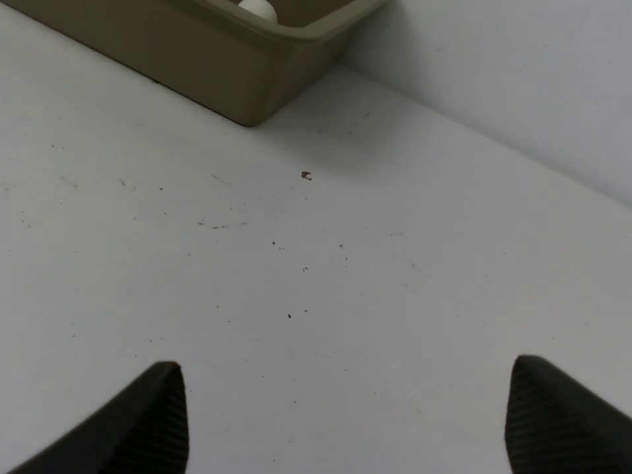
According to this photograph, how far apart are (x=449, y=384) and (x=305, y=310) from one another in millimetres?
87

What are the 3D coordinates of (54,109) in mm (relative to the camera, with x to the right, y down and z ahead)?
(-170, -83, 398)

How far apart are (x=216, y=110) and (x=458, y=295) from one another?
0.736 feet

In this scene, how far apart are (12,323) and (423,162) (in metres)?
0.34

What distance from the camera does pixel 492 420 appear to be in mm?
308

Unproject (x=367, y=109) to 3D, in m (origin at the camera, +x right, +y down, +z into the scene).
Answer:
(0.046, -0.115, 0.542)

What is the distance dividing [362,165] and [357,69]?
0.578 ft

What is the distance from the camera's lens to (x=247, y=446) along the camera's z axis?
0.841 feet

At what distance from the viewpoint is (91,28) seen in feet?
1.48

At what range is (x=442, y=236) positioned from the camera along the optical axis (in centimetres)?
42.4

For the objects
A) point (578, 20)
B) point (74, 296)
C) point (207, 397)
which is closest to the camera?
point (207, 397)

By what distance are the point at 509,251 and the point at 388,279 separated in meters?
0.12

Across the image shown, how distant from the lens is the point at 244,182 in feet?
1.31

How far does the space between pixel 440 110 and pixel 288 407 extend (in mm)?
396

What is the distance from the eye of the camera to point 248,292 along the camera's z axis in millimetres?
325

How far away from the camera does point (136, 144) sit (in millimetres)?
395

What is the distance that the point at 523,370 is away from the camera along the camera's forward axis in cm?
11.0

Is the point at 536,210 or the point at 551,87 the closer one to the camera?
the point at 536,210

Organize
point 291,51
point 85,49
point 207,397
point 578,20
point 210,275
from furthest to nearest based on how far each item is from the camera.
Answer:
point 578,20 > point 85,49 > point 291,51 > point 210,275 > point 207,397

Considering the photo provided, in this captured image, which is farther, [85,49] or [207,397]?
[85,49]

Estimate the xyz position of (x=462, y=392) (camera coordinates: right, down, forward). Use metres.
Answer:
(0.078, 0.083, 0.317)

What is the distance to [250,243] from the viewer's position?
0.35 metres

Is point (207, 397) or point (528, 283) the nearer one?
point (207, 397)
